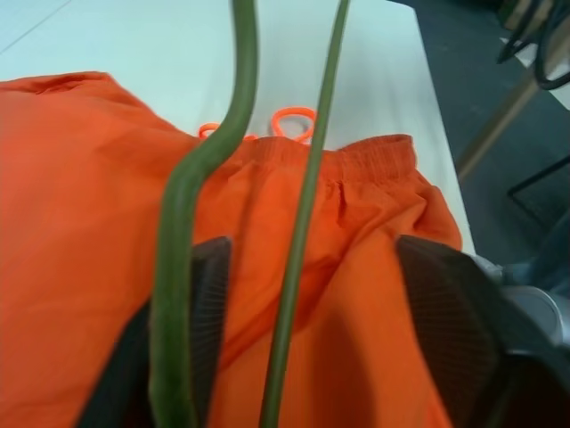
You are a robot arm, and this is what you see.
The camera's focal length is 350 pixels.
[request] What's the camera's distance to the surface at (53, 77)? Give it in inches. No need to be exact. Number only.
[reply] 8
[request] How far back from the lens is the surface at (412, 298)? Give it in inches. No need to be exact. Number only.
[reply] 4
[request] Distance between the surface at (53, 77) and the surface at (423, 348) please
Give it in inches. No need to be exact. Number only.
[reply] 10
